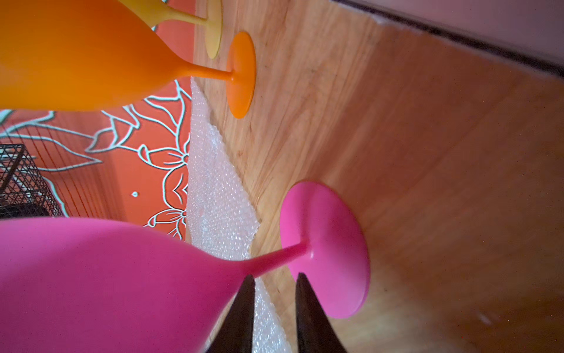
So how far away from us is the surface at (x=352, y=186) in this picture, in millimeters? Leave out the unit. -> 97
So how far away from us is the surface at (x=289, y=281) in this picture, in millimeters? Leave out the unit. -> 153
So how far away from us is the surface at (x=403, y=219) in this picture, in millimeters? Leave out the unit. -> 78
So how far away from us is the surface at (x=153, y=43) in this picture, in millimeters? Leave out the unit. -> 145
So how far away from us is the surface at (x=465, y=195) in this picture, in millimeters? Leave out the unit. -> 62
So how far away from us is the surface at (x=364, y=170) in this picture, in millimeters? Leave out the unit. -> 91
